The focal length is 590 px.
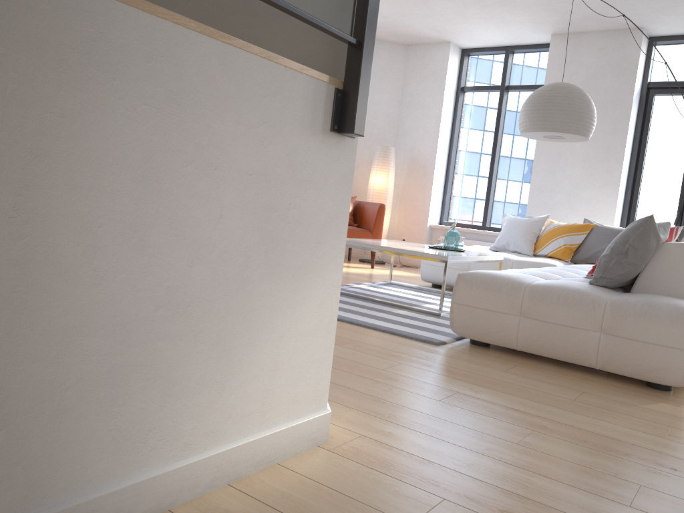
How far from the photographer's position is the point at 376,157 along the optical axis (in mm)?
7781

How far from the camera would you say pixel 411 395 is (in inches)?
92.8

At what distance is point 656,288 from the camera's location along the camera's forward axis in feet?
10.7

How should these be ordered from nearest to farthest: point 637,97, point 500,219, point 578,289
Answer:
point 578,289, point 637,97, point 500,219

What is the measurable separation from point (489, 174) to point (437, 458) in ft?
21.3

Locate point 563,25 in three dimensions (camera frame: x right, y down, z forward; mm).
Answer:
(2483, -2595, 6642)

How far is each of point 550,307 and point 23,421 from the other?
8.66ft

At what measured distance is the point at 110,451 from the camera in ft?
3.91

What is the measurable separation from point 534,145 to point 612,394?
214 inches

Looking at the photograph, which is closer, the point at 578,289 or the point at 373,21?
the point at 373,21

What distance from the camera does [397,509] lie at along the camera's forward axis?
4.72ft

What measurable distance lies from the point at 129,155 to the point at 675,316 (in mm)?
2605

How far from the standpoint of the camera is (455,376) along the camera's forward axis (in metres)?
2.71

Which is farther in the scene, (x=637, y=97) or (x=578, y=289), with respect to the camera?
(x=637, y=97)

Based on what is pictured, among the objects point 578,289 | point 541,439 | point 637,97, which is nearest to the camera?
point 541,439

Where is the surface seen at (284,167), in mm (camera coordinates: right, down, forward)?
(-145, -223, 1489)

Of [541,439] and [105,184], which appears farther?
[541,439]

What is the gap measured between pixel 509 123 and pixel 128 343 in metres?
7.35

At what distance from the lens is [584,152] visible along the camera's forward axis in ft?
22.3

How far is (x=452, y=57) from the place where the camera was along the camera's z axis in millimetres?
7848

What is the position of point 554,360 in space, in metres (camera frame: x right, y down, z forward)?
(1.18, 0.57, 3.28)

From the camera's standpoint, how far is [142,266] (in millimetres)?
1190

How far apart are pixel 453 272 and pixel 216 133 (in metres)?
4.67
